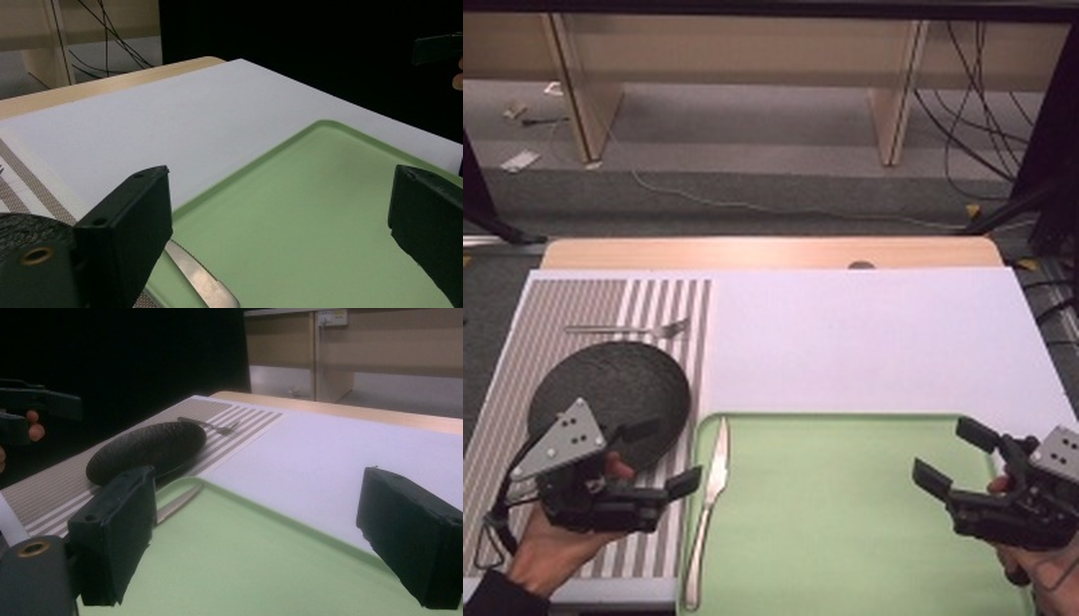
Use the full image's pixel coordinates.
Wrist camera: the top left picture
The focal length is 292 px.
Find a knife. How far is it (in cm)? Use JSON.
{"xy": [203, 281], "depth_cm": 23.6}
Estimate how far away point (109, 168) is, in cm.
33.5
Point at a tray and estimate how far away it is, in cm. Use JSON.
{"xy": [322, 194], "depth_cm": 35.4}
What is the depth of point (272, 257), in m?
0.27
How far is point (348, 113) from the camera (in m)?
0.57
